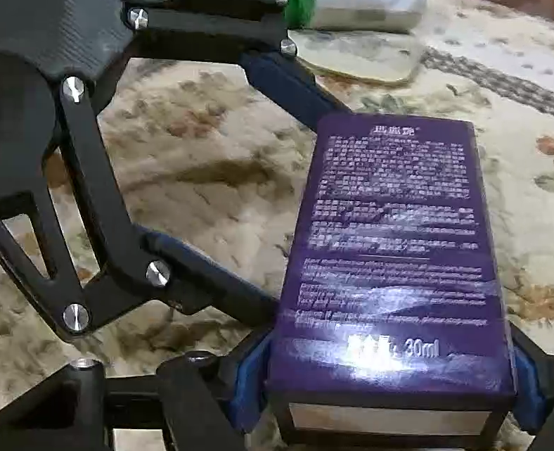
extra camera distance pixel x=74, y=131 compared to pixel x=477, y=358: 4 cm
camera depth of pixel x=335, y=257: 13 cm
can see the purple box: yes
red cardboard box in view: no
